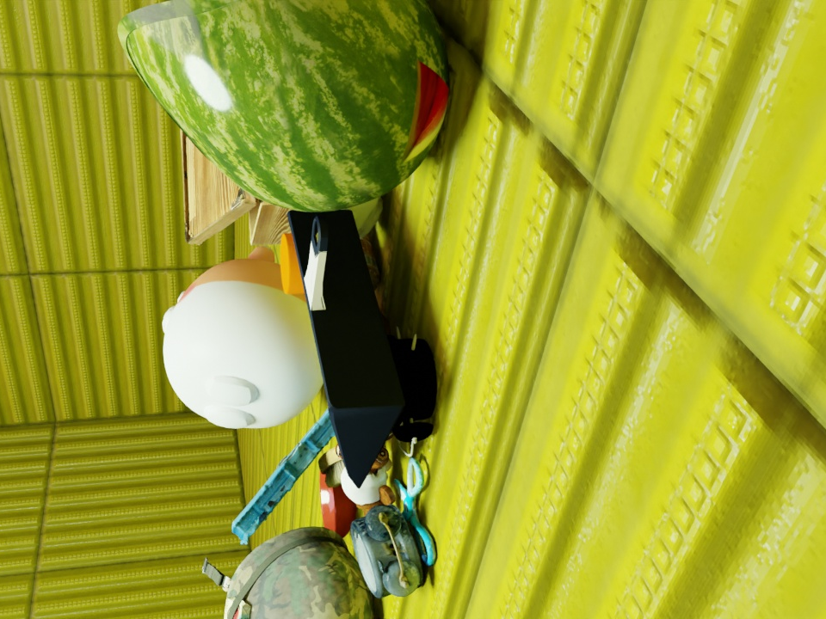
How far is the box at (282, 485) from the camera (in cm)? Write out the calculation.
Edges: (330, 418), (235, 536)
Actual size ≈ 20.1 cm
Apparent size = sqrt((330 - 235)^2 + (536 - 418)^2) = 151 px
Focal length ≈ 790 px
Distance from the camera = focal length * actual size / apparent size = 790 * 20.1 / 151 = 105.2 cm
